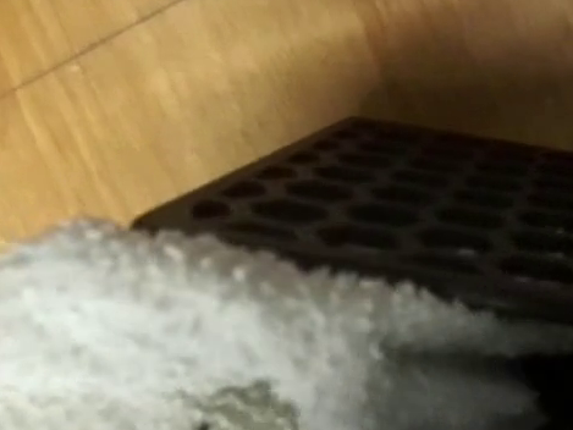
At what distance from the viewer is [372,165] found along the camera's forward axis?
0.21m

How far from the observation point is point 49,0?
298 mm

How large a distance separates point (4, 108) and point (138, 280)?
0.609ft

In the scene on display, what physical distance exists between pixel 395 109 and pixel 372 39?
0.069 feet

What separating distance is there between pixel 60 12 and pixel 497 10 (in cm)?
13.6

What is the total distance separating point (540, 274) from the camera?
0.15 metres

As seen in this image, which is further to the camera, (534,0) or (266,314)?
(534,0)

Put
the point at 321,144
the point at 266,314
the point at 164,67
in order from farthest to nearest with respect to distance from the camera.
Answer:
the point at 164,67 → the point at 321,144 → the point at 266,314

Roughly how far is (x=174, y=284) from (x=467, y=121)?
0.14m

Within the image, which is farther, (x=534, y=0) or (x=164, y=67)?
(x=164, y=67)

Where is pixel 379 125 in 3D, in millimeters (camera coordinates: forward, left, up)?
(257, -27, 26)

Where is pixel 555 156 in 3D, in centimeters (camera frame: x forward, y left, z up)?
(24.2, -7.4, 1.6)

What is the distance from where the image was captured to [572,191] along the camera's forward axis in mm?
205

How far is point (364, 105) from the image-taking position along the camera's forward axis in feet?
0.89

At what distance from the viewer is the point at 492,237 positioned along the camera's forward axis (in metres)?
0.17

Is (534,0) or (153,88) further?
(153,88)

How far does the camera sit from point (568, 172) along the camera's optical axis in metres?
0.22

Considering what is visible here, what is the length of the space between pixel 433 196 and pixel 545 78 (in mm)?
80

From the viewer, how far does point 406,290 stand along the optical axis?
141 millimetres

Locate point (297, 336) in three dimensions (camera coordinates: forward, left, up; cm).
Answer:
(13.6, -0.2, -1.8)

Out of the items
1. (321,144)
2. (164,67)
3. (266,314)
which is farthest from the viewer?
(164,67)

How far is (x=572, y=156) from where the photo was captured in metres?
0.24

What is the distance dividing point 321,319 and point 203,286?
0.063ft
